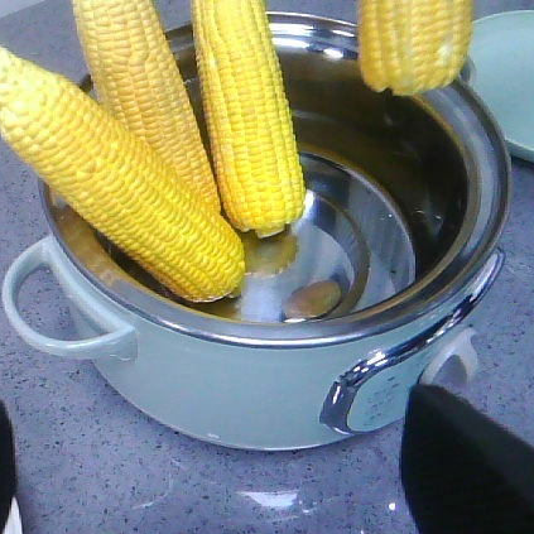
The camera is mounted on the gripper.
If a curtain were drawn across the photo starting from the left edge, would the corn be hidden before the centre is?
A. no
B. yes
B.
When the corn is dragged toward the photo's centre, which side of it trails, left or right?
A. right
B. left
B.
